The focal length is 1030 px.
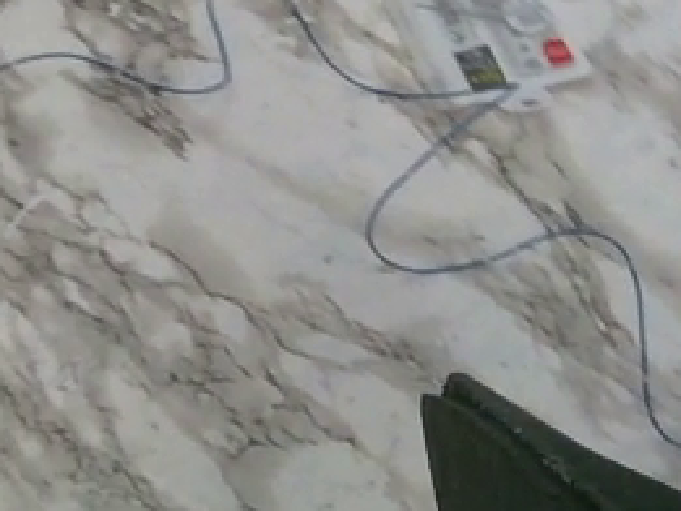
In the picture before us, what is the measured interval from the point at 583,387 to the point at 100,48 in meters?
0.269

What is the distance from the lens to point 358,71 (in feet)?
1.650

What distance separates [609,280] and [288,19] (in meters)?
0.196

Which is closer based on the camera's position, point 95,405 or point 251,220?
point 95,405

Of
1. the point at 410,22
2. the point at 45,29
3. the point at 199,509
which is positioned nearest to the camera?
the point at 199,509

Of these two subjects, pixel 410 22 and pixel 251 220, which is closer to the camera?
pixel 251 220

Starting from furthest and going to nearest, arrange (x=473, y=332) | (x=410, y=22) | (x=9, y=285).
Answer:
(x=410, y=22), (x=473, y=332), (x=9, y=285)

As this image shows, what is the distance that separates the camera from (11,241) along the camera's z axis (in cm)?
43.0

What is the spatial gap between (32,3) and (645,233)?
310 mm

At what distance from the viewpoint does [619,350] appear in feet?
1.498

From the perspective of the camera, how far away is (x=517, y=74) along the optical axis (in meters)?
0.511

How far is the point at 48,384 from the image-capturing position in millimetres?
404

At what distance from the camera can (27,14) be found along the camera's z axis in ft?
1.597

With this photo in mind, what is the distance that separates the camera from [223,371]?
0.421 m

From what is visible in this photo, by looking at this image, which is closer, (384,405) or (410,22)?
(384,405)

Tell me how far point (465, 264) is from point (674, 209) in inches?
4.18

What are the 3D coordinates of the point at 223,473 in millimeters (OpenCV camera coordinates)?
(-47, 86, 401)

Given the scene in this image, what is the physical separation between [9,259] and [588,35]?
0.308 metres

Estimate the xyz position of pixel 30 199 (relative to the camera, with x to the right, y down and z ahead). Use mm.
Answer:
(-138, -25, 441)

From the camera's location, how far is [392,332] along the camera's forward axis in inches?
17.40

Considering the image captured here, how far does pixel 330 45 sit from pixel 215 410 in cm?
19.6

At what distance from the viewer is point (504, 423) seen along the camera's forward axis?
0.121m

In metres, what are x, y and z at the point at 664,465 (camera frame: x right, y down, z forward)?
(0.130, 0.085, 0.436)
